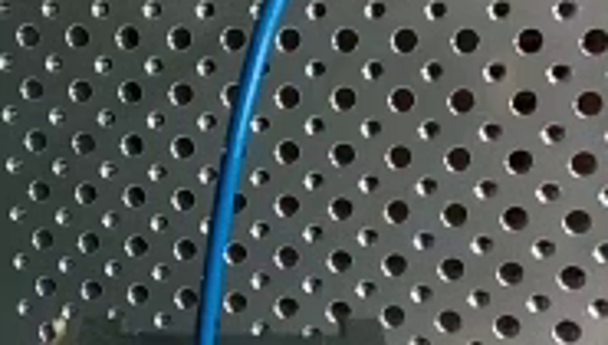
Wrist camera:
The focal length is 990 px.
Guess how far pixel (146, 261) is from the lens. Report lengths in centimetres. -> 38.1
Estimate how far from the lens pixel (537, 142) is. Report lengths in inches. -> 13.5
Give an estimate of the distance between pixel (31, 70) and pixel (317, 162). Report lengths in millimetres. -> 114
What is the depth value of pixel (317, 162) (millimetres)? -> 359
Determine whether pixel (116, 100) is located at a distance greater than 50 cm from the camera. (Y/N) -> N
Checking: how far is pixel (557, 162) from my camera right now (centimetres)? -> 34.3
